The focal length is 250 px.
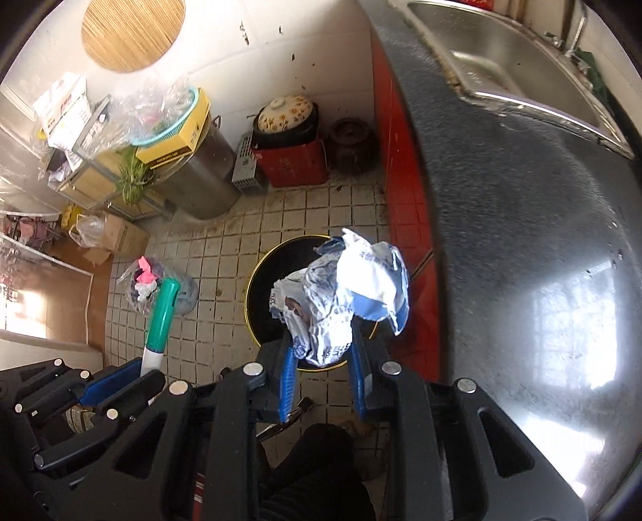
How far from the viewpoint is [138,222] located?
1287 mm

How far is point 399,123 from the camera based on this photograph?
44.5cm

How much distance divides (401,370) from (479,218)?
128mm

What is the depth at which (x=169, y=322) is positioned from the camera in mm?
132

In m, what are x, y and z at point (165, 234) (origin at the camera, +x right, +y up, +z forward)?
(-0.909, 0.160, 1.227)

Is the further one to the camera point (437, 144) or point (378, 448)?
point (378, 448)

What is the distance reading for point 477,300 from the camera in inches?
5.16

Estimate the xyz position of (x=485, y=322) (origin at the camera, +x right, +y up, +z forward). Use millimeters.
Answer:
(104, -38, 126)

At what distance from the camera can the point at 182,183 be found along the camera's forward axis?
87.3cm

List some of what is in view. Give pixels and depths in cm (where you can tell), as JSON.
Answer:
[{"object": "bin", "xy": [261, 297], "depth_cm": 49.9}, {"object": "crumpled blue-and-white wrapper", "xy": [341, 289], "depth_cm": 7.7}, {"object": "dark counter", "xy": [522, 200], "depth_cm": 13.9}, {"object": "marker", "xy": [163, 317], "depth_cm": 12.8}, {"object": "steel sink", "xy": [514, 52]}]

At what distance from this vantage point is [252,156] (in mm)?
1039

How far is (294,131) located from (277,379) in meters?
0.916

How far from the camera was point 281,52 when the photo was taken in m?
0.668

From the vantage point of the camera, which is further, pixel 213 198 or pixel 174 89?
pixel 213 198

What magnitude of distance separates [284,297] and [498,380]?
0.471 feet

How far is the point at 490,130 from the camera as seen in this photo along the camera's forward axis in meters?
0.160

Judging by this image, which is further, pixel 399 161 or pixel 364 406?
pixel 399 161

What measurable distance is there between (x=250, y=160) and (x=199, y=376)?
1.044 metres
